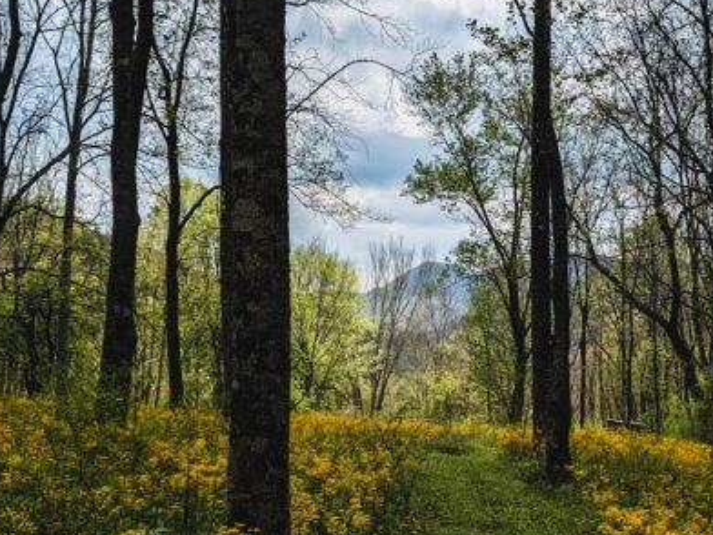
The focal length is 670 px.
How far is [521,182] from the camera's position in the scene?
27940 mm

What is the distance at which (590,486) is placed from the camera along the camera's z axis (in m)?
10.9

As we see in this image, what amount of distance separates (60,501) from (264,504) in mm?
1951

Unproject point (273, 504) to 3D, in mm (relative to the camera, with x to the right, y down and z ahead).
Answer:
(-610, 1811, 5137)

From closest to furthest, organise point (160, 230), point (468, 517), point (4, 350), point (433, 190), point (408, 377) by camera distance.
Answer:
point (468, 517) → point (4, 350) → point (433, 190) → point (160, 230) → point (408, 377)

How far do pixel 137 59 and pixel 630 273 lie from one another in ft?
115

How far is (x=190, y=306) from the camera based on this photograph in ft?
114

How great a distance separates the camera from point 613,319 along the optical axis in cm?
4124

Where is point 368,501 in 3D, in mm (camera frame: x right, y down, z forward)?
(179, 3083, 8743)

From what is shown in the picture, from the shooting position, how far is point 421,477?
1214cm

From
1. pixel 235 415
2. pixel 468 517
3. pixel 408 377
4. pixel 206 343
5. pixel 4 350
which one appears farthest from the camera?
pixel 408 377

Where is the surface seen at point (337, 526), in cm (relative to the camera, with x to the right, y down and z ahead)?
(-19, 289, 742)

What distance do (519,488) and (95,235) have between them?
15.2 m

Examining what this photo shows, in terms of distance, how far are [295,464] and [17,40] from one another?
13.3 metres

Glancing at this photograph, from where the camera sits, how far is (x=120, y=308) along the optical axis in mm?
11045

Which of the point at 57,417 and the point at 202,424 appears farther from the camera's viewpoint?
the point at 202,424

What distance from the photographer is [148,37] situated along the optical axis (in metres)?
12.7

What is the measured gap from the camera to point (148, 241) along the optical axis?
42.2 metres

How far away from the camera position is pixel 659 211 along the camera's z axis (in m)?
20.0

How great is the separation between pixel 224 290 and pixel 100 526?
5934 mm

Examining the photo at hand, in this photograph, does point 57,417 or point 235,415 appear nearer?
point 235,415

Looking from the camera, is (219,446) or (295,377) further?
(295,377)

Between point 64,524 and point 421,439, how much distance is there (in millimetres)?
11441
